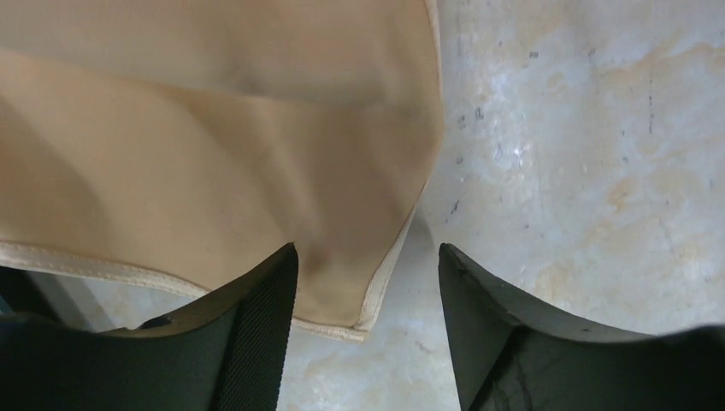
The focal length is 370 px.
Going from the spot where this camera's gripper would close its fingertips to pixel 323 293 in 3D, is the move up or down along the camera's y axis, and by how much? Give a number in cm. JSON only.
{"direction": "down", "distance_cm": 1.9}

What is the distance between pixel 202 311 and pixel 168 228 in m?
0.081

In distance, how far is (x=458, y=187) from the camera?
0.494ft

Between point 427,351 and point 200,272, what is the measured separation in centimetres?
11.0

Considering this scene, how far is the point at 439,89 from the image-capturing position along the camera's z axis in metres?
0.137

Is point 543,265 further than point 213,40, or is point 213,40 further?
point 543,265

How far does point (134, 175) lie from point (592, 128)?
18.0cm

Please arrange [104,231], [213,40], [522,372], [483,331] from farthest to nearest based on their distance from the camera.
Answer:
[104,231]
[213,40]
[483,331]
[522,372]

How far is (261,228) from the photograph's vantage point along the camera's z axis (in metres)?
0.151

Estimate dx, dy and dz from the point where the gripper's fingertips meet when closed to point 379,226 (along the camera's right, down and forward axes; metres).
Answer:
(0.004, -0.011, 0.005)

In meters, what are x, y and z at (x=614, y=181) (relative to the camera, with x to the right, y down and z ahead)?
(0.104, -0.010, 0.154)

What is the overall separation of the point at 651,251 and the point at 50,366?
0.208m

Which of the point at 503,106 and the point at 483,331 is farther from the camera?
the point at 503,106

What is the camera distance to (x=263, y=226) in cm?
15.1

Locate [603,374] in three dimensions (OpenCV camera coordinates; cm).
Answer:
(3.1, 2.2, 4.8)

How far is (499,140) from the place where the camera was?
0.145 metres

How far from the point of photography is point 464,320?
105mm

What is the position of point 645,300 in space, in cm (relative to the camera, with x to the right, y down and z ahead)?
(13.4, 4.6, 17.7)

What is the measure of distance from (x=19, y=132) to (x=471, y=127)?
0.545ft

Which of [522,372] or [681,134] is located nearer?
[522,372]

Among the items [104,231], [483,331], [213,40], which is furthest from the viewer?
[104,231]

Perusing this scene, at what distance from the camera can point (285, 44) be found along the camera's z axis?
0.421ft

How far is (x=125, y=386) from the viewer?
0.049 m

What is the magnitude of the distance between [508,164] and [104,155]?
0.510ft

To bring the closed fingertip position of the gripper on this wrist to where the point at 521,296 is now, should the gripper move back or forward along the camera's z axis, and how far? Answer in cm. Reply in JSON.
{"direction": "back", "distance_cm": 5.7}

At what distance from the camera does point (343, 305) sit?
166 mm

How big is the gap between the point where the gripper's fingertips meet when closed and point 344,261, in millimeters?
15
